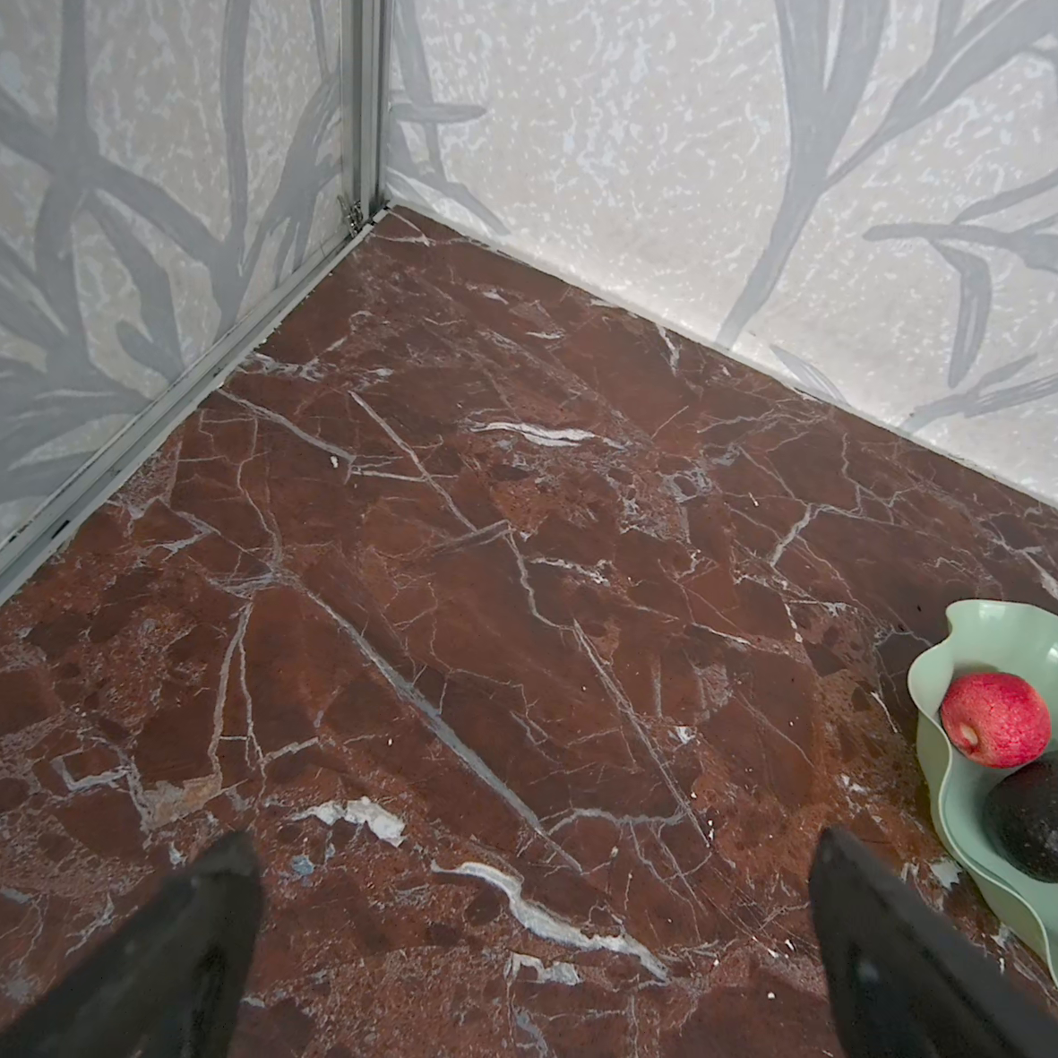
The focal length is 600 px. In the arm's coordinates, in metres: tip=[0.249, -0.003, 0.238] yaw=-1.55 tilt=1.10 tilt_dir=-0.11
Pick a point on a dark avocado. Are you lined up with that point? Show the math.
Dark avocado: at (1052, 810)
Spot straight below the gripper: (400, 946)
Gap right in the picture ≈ 0.351 m
Gap up in the picture ≈ 0.058 m
Picture right, in the arm's axes = (cos(yaw), sin(yaw)) = (cos(-1.55), sin(-1.55)) = (0.021, -1.000)
Picture up, in the arm's axes = (-sin(yaw), cos(yaw)) = (1.000, 0.021)
Move = gap right × picture right + gap up × picture up = 0.351 × (0.021, -1.000) + 0.058 × (1.000, 0.021) = (0.065, -0.350) m
New position = tip + move = (0.249, -0.003) + (0.065, -0.350) = (0.314, -0.353) m
Distance to move = √(0.065² + (-0.350)²) = 0.356 m
Lined up (within 0.02 m)? 0.356 ≥ 0.02, so no
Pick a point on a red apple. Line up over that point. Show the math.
Red apple: at (993, 713)
Spot straight below the gripper: (400, 946)
Gap right in the picture ≈ 0.343 m
Gap up in the picture ≈ 0.111 m
Picture right, in the arm's axes = (cos(yaw), sin(yaw)) = (cos(-1.55), sin(-1.55)) = (0.021, -1.000)
Picture up, in the arm's axes = (-sin(yaw), cos(yaw)) = (1.000, 0.021)
Move = gap right × picture right + gap up × picture up = 0.343 × (0.021, -1.000) + 0.111 × (1.000, 0.021) = (0.118, -0.341) m
New position = tip + move = (0.249, -0.003) + (0.118, -0.341) = (0.367, -0.344) m
Distance to move = √(0.118² + (-0.341)²) = 0.361 m
Lined up to begin with (within 0.02 m)? 0.361 ≥ 0.02, so no
